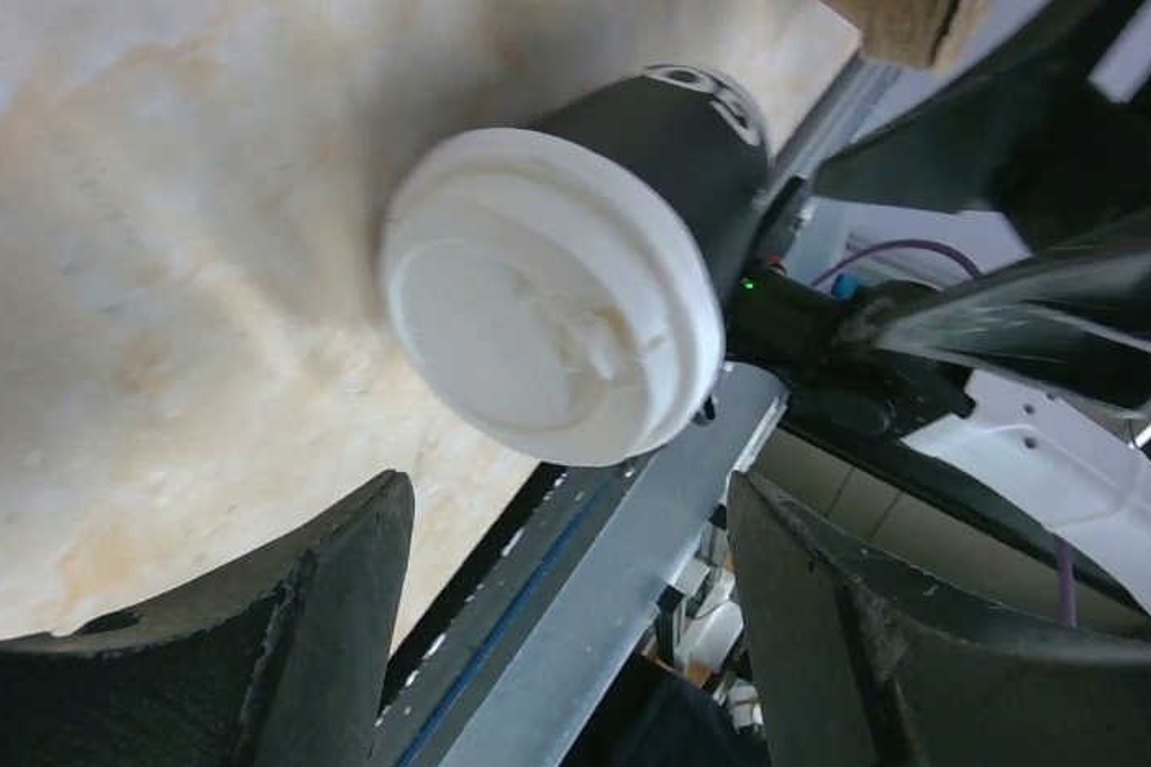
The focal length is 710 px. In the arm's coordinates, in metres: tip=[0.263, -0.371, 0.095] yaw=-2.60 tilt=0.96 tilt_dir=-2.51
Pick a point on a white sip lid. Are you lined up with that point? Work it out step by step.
White sip lid: pixel (553, 307)
Where the gripper would land, going straight down: (312, 339)
Gap right in the image ≈ 0.022 m
Gap up in the image ≈ 0.024 m
Image right, in the arm's axes = (cos(yaw), sin(yaw)) = (cos(-2.60), sin(-2.60)) = (-0.857, -0.516)
Image up, in the arm's axes = (-sin(yaw), cos(yaw)) = (0.516, -0.857)
Move = gap right * image right + gap up * image up = 0.022 * (-0.857, -0.516) + 0.024 * (0.516, -0.857) = (-0.006, -0.032) m
New position = tip + move = (0.263, -0.371) + (-0.006, -0.032) = (0.257, -0.403) m
Length of the move = sqrt((-0.006)^2 + (-0.032)^2) = 0.033 m
Lined up (within 0.02 m)? 0.033 >= 0.02, so no
